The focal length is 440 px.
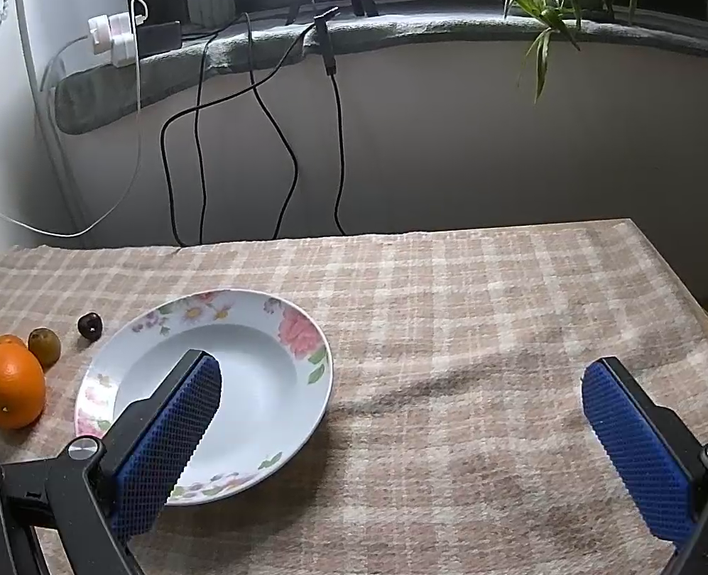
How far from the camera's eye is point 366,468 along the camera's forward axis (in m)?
0.234

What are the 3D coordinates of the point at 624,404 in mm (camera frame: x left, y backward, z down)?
(-60, -84, 29)

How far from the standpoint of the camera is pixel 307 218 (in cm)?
58.0

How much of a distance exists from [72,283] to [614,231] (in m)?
0.580

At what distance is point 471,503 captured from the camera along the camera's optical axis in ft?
0.674

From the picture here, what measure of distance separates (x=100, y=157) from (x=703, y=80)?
85.9cm

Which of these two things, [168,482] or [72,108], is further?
[72,108]

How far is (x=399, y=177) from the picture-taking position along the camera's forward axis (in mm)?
529

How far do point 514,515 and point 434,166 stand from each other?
419 millimetres

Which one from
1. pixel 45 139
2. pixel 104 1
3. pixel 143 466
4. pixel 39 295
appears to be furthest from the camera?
pixel 104 1

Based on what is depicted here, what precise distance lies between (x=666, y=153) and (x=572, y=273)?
0.302 m

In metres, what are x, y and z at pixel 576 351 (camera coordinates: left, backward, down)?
(-0.154, -0.277, 0.048)

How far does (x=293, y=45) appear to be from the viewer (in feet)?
1.426

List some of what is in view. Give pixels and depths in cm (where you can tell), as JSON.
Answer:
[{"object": "oranges", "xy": [9, 385]}, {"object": "plate", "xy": [254, 353], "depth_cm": 30.5}]

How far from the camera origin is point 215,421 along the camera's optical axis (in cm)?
26.7

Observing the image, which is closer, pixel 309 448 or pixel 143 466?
pixel 143 466

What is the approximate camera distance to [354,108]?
0.482 meters

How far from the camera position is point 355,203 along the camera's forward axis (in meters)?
0.558
